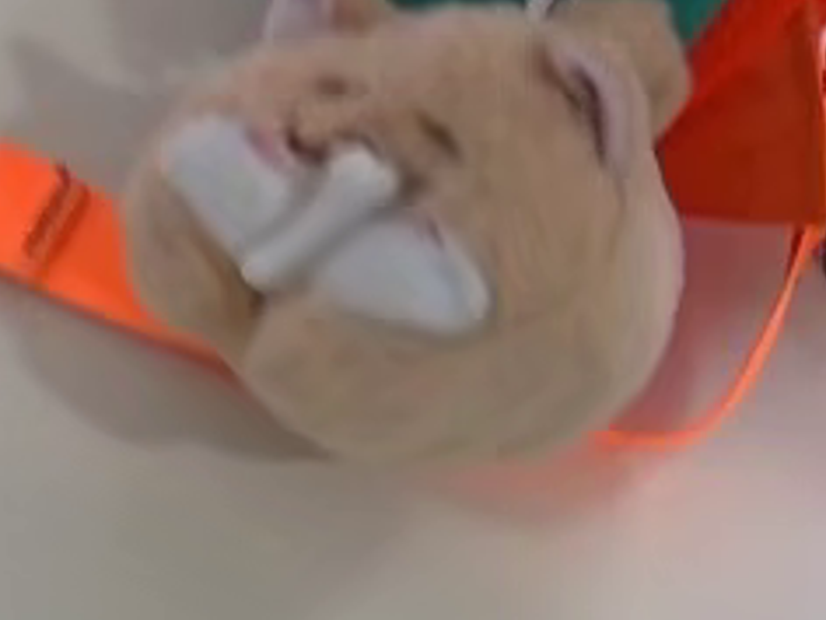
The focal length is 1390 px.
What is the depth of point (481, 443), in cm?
17.0
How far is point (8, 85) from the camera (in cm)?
21.7
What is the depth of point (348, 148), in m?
0.155
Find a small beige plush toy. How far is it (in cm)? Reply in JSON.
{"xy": [407, 211], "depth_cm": 15.4}
